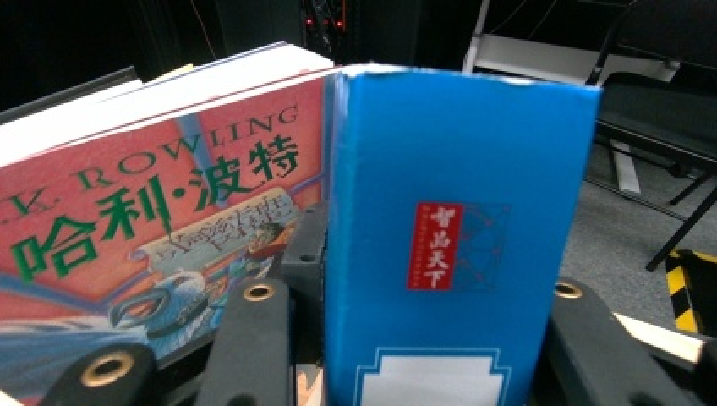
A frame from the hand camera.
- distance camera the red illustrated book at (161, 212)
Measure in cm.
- About 14.9 centimeters
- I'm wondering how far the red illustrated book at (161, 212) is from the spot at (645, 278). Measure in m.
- About 1.459 meters
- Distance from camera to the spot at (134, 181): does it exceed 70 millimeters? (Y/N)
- Y
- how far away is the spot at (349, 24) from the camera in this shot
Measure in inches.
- About 73.5 inches
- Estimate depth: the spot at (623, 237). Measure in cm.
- About 129.8 centimeters
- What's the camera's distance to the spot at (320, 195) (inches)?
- About 8.3 inches
